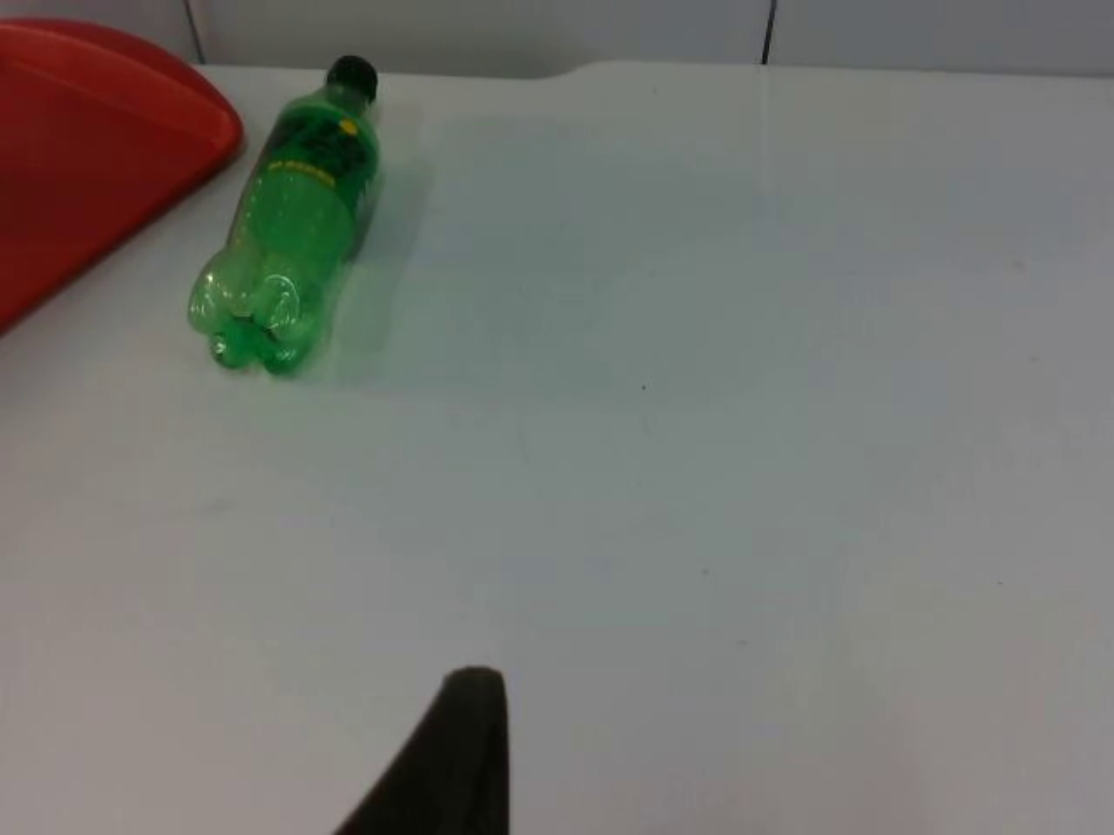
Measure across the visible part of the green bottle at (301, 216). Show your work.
Physical size: about 5.9 cm
Endpoints: (246, 189), (353, 242)
Size in pixels = sqrt((353 - 246)^2 + (242 - 189)^2) = 119 px
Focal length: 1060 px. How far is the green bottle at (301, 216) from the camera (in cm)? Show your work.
Depth = focal length * physical size / size in pixels = 1060 * 5.9 / 119 = 52.6 cm
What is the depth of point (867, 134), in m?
0.667
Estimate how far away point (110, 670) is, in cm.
42.9
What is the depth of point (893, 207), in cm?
62.0
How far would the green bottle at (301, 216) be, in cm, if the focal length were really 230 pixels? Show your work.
Depth = focal length * physical size / size in pixels = 230 * 5.9 / 119 = 11.4 cm
